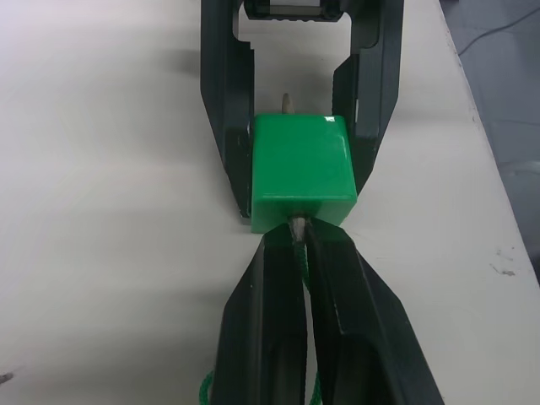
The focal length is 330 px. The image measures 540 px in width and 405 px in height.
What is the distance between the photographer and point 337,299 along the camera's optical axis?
6.3cm

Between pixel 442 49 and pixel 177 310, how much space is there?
0.539 feet

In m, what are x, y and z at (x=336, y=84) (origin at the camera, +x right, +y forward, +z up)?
(0.022, 0.112, 0.040)

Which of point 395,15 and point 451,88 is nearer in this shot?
point 395,15

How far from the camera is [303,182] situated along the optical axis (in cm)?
9.2

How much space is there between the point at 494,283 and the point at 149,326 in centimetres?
10.9

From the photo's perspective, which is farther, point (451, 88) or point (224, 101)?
point (451, 88)

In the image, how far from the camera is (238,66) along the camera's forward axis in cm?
9.6

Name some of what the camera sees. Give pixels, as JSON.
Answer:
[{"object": "lace", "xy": [207, 387]}]

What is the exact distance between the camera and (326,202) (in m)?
0.092

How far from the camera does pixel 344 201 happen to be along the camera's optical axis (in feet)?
0.300

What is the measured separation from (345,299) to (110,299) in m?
0.075

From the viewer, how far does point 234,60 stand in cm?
9.5

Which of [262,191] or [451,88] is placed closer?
[262,191]

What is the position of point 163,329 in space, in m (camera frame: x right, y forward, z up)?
(-0.031, 0.097, -0.038)

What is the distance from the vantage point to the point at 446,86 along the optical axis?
14.8 centimetres

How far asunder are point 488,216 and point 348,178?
0.209 ft

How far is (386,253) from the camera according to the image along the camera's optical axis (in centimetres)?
11.1
